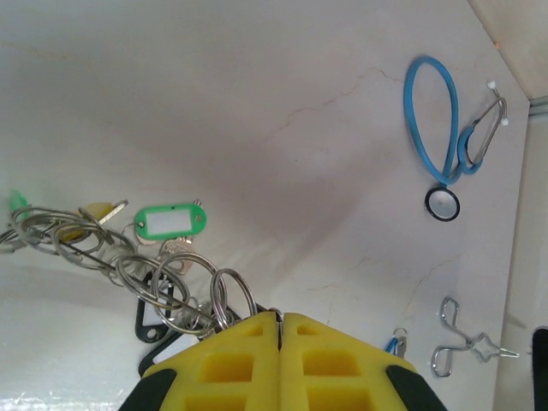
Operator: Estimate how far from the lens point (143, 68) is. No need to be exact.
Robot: It's 22 cm away.
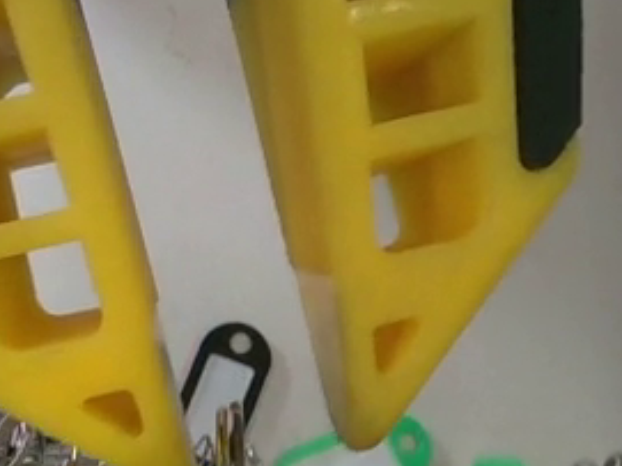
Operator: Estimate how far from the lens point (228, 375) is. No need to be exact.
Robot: It's 27 cm away.
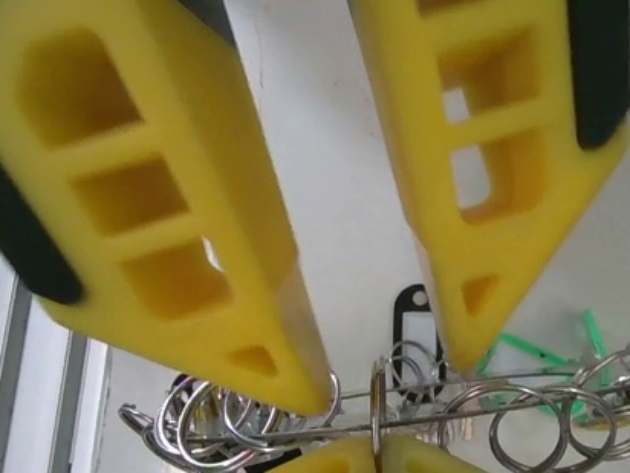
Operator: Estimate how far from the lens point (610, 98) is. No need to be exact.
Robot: It's 6 cm away.
